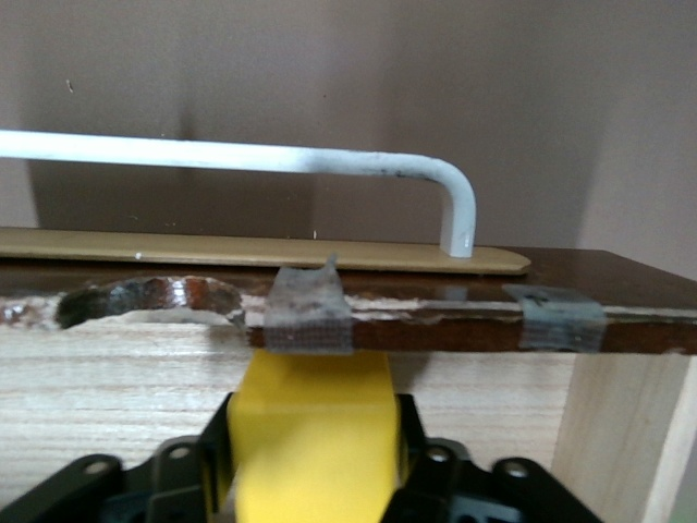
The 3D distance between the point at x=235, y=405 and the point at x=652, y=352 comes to 11 centimeters.
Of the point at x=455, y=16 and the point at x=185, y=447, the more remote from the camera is the point at x=455, y=16.
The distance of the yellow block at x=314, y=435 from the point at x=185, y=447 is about 4 centimeters.
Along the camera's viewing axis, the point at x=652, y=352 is 11 centimeters out.
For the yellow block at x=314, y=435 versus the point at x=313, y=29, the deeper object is the point at x=313, y=29.
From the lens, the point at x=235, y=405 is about 12 centimeters away.
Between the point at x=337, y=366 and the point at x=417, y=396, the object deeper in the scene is the point at x=417, y=396.
